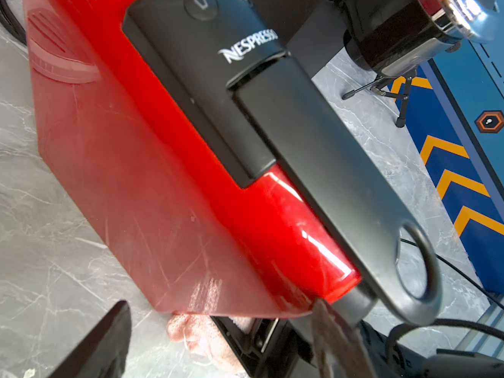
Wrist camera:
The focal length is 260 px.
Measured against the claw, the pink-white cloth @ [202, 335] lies left.
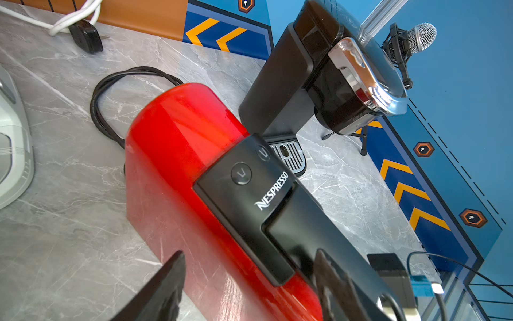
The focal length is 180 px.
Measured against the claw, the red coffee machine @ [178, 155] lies left.
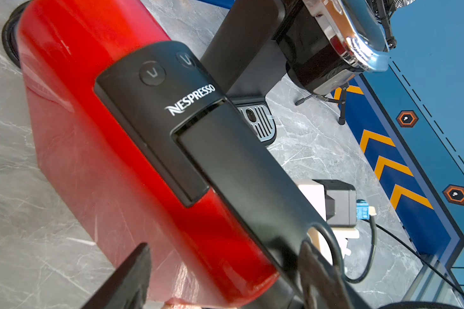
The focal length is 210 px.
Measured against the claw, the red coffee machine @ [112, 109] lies left.
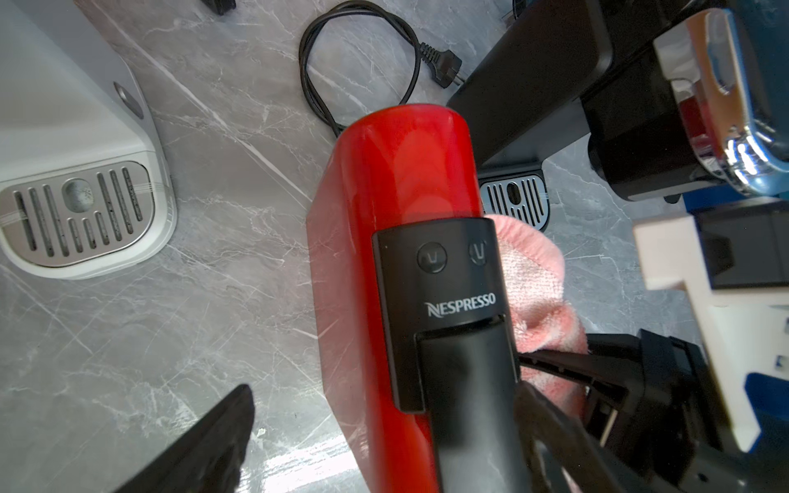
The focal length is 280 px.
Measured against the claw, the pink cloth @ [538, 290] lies right.
